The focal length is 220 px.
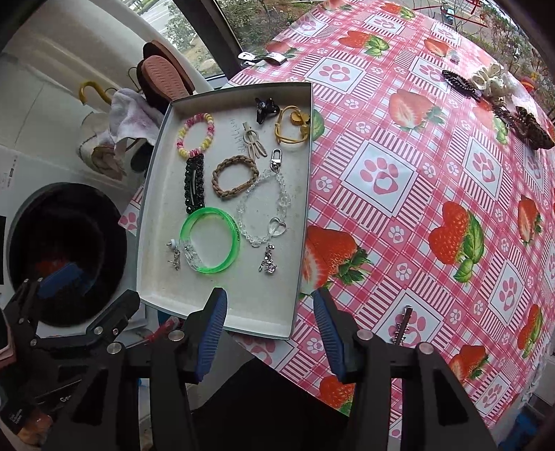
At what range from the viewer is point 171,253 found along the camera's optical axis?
0.267 m

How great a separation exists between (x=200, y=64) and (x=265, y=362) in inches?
94.22

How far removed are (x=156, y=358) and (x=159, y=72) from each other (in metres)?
0.568

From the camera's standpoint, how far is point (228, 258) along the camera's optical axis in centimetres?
23.5

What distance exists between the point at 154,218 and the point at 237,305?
17.0 cm

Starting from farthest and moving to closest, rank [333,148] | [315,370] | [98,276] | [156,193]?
[98,276] → [156,193] → [333,148] → [315,370]

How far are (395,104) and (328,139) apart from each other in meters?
0.120

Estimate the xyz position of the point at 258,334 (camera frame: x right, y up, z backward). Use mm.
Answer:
(-18, -108, -198)

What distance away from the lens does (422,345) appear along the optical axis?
65 mm

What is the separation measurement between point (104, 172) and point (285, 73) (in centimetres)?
62.8

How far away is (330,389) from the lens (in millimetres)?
200

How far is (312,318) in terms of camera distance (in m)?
0.224

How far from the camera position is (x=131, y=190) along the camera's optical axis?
82.9 cm

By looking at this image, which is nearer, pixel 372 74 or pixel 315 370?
pixel 315 370

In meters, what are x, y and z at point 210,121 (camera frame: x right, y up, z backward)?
(-0.092, 0.147, -0.272)

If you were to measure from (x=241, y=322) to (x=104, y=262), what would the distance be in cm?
73.8

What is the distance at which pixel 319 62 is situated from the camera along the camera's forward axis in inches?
10.93

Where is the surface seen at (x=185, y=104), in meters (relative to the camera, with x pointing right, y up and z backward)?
(-0.136, 0.186, -0.276)

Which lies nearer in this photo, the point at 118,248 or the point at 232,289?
the point at 232,289

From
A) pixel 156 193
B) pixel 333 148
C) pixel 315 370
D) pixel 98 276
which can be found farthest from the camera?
pixel 98 276

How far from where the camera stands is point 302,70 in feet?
0.921

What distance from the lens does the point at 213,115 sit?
0.930 ft

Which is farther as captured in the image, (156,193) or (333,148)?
(156,193)
